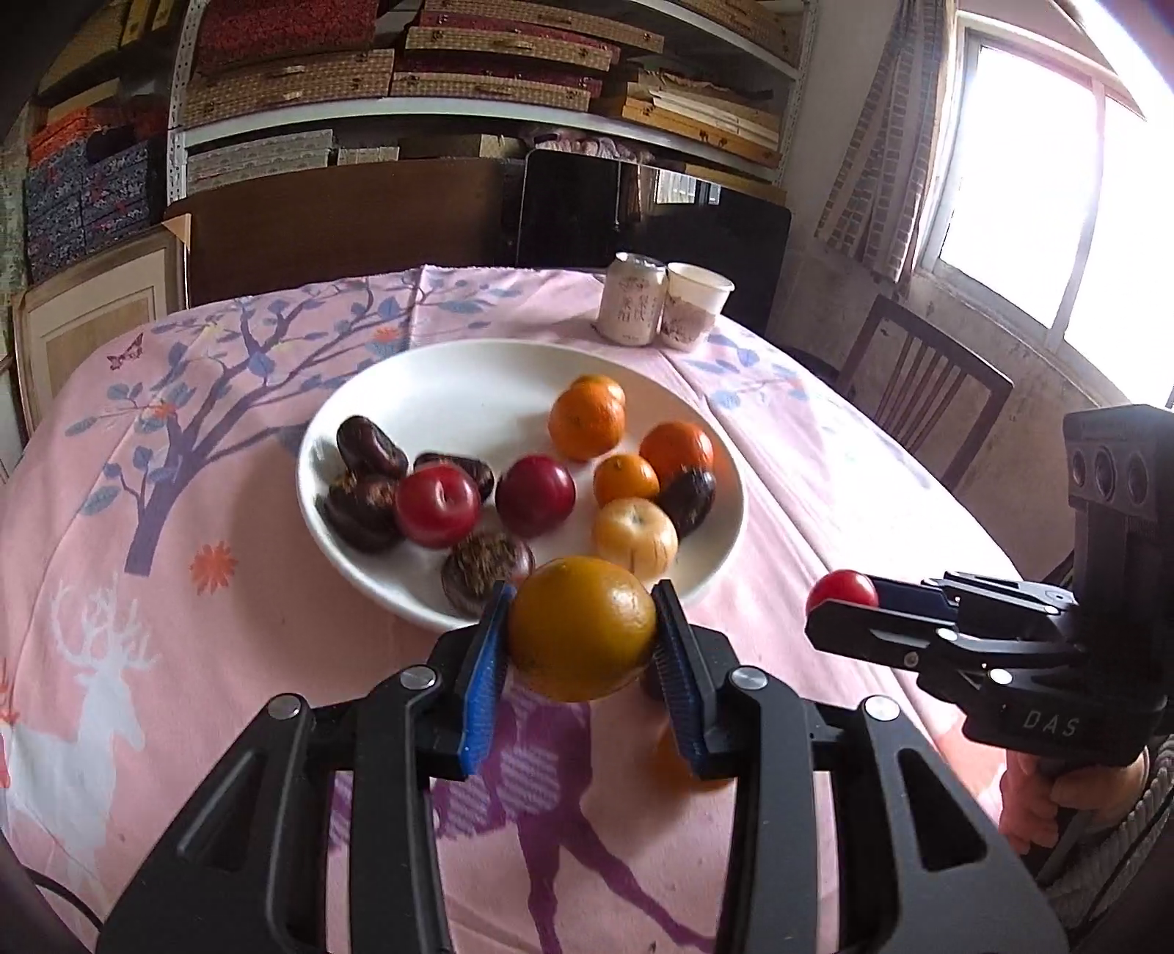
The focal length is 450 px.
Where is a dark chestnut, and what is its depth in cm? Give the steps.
Position in the image: (486, 558)
Edges: (448, 597), (518, 538)
Apparent span = sqrt((518 - 448)**2 + (597 - 538)**2) = 92 px
True span ~ 4.0 cm
Distance from the camera = focal length * true span / apparent span = 450 * 4.0 / 92 = 19.6 cm
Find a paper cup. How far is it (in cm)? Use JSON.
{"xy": [698, 293], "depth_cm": 42.2}
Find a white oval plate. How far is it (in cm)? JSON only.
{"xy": [475, 398], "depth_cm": 31.8}
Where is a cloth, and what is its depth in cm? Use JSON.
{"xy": [202, 568], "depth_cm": 17.6}
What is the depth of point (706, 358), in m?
0.467
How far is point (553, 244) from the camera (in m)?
1.055
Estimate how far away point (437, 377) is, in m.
0.310
